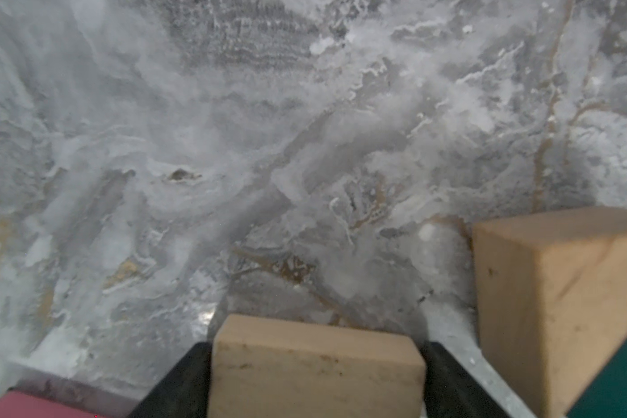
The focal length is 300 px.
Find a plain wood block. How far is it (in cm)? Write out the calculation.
Pixel: (315, 388)
Edges: (210, 376), (422, 401)
Size in pixels = √((422 − 210)² + (401 − 376)²) = 213 px
Real size ≈ 5.9 cm
Depth = focal length × real size / size in pixels = 300 × 5.9 / 213 = 8.3 cm
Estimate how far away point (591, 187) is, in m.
0.095
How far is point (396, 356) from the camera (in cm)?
8.5
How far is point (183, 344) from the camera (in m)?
0.098
